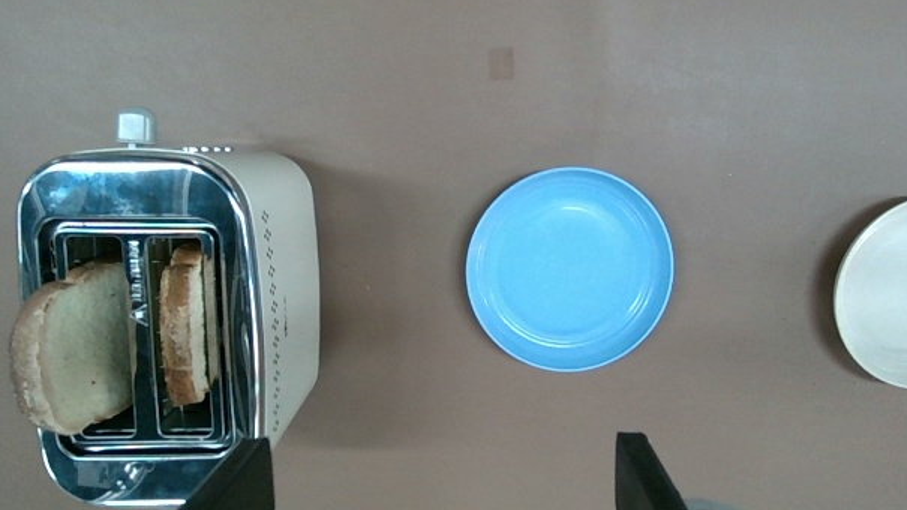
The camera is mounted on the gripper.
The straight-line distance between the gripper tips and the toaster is 30.6 cm.
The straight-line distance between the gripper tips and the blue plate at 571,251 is 41.5 cm.
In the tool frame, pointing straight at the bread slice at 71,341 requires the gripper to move down.
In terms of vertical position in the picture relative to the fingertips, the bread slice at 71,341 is further up.
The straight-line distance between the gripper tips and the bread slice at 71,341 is 31.6 cm.
